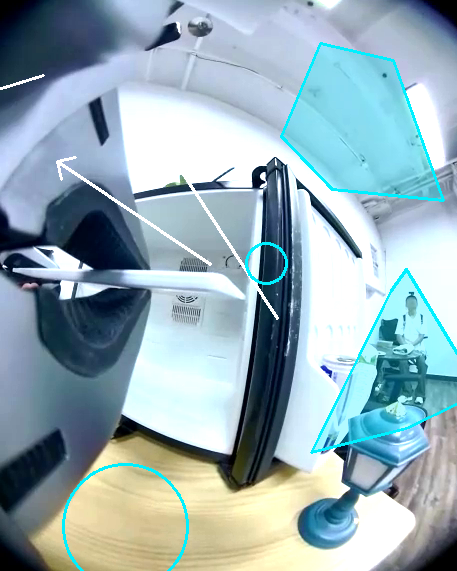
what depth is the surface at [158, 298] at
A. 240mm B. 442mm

B

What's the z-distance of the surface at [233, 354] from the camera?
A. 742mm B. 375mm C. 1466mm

B

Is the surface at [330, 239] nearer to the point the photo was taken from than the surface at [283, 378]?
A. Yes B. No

B

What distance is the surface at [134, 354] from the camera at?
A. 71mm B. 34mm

A

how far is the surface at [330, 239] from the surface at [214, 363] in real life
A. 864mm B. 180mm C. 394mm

C

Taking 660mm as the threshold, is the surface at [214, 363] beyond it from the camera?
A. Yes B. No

B

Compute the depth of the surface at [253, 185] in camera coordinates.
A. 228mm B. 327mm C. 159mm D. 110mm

A

